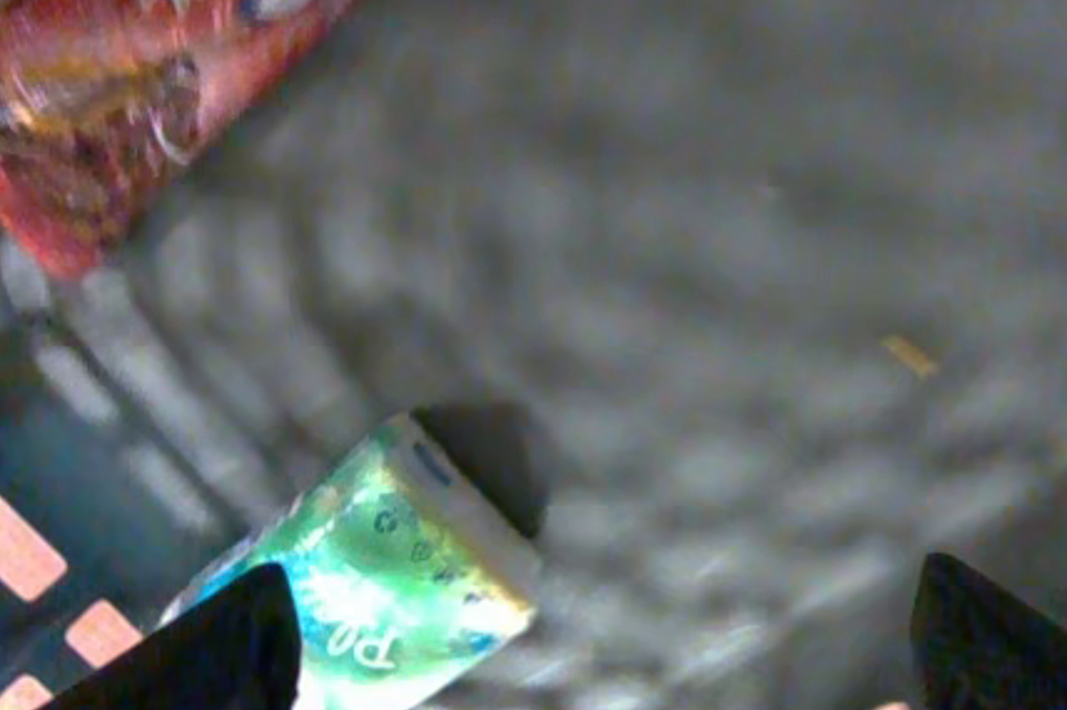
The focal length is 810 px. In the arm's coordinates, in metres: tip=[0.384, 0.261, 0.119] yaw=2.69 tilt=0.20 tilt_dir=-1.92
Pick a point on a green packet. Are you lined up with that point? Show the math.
Green packet: pixel (412, 566)
Where the gripper would land: (615, 360)
Error right in the image ≈ -0.041 m
Error up in the image ≈ -0.037 m
Image right, in the arm's axes = (cos(yaw), sin(yaw)) = (cos(2.69), sin(2.69)) = (-0.900, 0.436)
Image up, in the arm's axes = (-sin(yaw), cos(yaw)) = (-0.436, -0.900)
Move = error right × image right + error up × image up = -0.041 × (-0.900, 0.436) + (-0.037) × (-0.436, -0.900) = (0.053, 0.015) m
Goal = tip + move = (0.384, 0.261) + (0.053, 0.015) = (0.437, 0.276) m
Distance to move = √(0.053² + 0.015²) = 0.055 m
Lined up (within 0.02 m)? 0.055 ≥ 0.02, so no
